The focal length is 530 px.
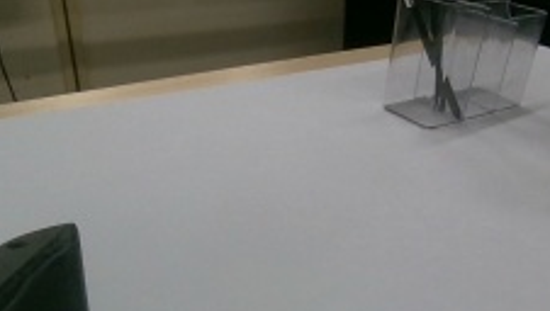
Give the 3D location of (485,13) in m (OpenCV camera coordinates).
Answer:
(0.161, -0.108, 0.416)

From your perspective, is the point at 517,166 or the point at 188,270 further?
the point at 517,166

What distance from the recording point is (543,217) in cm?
32.5

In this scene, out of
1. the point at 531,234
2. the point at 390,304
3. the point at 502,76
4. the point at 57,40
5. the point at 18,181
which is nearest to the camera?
the point at 390,304

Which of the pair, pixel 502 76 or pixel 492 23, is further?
pixel 502 76

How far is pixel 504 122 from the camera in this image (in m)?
0.462

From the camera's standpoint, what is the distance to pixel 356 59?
66.7 centimetres

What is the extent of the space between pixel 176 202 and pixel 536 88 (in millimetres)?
405

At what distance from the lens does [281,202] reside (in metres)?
0.328

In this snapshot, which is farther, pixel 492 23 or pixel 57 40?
pixel 57 40

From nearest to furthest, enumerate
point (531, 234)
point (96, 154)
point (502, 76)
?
point (531, 234) → point (96, 154) → point (502, 76)

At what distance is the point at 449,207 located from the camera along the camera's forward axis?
0.332 m

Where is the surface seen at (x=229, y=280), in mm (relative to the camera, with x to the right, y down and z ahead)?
(-23, 63, 260)

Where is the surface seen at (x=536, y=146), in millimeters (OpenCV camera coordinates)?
(208, -6, 420)

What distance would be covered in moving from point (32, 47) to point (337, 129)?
4.144 feet

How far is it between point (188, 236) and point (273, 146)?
127 millimetres

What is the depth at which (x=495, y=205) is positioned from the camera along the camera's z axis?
33.6 cm

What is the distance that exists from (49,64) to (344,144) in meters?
1.300

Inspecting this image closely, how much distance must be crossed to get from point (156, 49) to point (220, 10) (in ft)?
0.776

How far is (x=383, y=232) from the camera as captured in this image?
30.5 cm

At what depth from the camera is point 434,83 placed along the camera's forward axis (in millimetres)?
431

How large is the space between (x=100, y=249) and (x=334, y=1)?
179.0 centimetres

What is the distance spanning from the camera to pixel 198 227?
0.989ft
